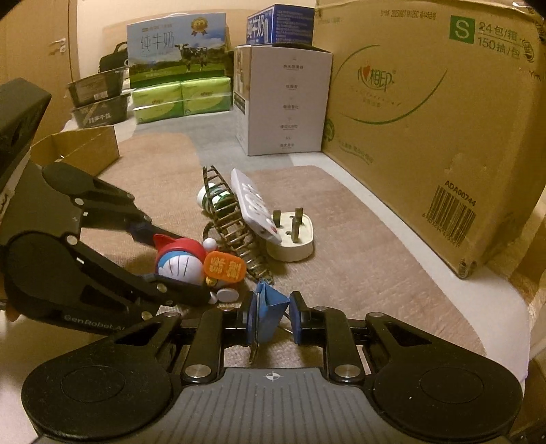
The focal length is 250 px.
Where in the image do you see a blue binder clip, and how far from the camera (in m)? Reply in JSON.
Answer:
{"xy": [268, 313], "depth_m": 0.119}

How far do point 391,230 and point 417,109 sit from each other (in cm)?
14.1

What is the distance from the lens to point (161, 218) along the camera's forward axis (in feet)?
0.89

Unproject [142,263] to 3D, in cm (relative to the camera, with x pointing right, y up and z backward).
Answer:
(-12.2, -2.6, -21.8)

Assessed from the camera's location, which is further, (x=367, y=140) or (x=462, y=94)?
(x=367, y=140)

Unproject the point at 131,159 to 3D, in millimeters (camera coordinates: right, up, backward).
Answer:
(-250, 137, -392)

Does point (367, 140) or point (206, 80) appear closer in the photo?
point (367, 140)

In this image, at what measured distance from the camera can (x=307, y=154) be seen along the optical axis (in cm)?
41.8

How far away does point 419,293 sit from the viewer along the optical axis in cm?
20.4

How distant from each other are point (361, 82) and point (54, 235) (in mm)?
367

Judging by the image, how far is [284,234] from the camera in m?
0.23

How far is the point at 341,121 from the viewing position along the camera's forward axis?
35.6cm

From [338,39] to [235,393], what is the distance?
43.1 cm

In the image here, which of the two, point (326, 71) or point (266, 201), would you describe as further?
point (326, 71)

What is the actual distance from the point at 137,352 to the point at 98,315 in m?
0.06

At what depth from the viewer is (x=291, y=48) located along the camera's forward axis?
300 mm

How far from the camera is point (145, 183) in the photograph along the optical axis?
1.077 feet

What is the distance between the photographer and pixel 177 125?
535mm
